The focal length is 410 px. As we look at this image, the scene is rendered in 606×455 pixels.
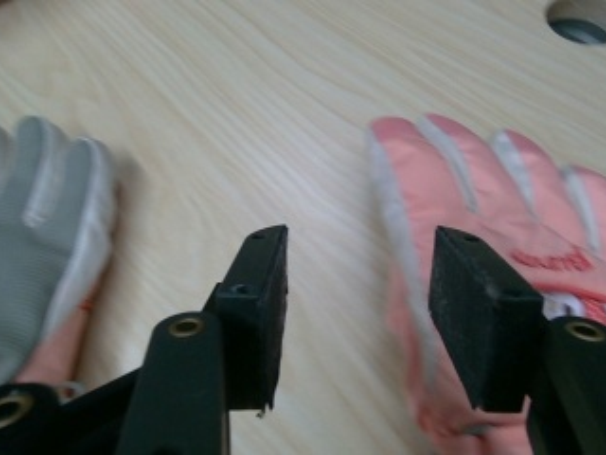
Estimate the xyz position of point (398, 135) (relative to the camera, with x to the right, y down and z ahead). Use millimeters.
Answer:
(40, -39, 172)

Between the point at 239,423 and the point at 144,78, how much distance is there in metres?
0.212

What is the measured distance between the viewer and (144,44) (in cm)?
27.9

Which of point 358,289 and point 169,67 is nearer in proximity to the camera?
point 358,289

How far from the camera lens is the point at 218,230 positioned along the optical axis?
210 mm

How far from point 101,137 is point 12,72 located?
9.8cm

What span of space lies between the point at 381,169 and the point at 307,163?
2.53 inches

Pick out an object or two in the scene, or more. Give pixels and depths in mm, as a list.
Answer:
- grey-palmed glove (4, 236): 189 mm

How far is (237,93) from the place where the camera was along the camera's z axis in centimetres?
25.0

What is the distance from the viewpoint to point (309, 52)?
259 millimetres

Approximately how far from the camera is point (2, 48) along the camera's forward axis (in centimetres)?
29.6

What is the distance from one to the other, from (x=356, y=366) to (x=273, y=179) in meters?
0.104

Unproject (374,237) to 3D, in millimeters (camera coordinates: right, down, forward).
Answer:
(35, 5, 199)

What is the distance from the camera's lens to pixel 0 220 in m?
0.194

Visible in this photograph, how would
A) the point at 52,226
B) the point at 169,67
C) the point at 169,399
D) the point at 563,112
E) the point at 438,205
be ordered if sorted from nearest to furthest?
the point at 169,399 < the point at 438,205 < the point at 52,226 < the point at 563,112 < the point at 169,67

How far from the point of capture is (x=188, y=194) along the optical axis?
0.727 feet

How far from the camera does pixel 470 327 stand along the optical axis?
0.077 m

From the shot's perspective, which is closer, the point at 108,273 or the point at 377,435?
the point at 377,435
